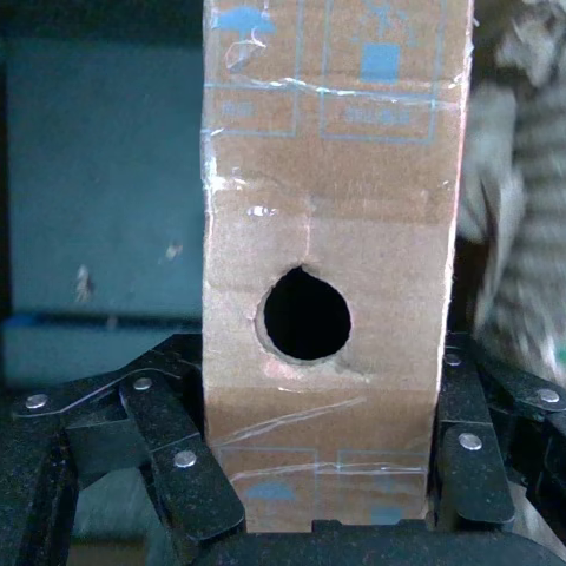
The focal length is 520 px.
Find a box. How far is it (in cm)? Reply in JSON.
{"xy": [337, 73], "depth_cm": 9.4}
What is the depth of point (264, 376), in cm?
10.5
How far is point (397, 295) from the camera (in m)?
0.10
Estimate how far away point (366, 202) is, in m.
0.10
